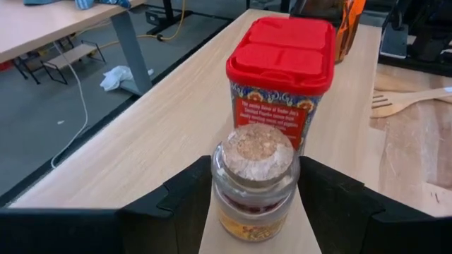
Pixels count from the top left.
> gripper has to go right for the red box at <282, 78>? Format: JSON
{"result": true}
